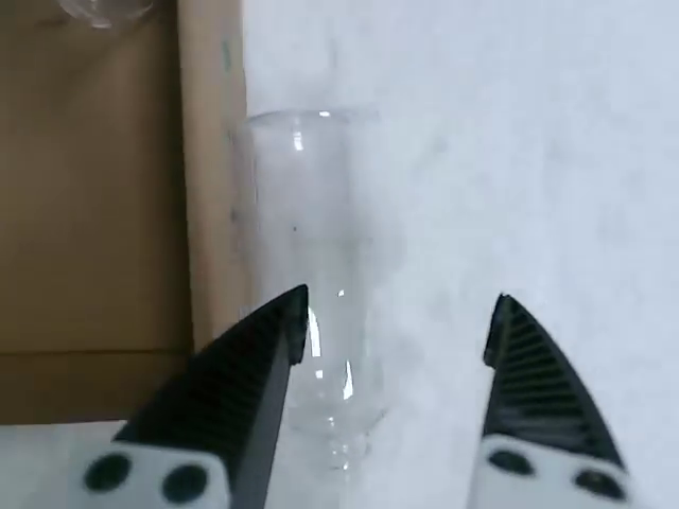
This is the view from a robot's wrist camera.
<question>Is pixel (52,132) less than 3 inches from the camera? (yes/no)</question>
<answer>no</answer>
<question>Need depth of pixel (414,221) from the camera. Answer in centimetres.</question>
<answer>17.1 centimetres</answer>
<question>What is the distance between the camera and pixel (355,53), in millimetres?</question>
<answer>168 millimetres</answer>
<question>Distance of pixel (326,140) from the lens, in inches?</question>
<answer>6.7 inches</answer>
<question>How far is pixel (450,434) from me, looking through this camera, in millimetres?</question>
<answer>174 millimetres</answer>
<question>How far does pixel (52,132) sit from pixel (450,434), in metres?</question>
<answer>0.179 metres</answer>
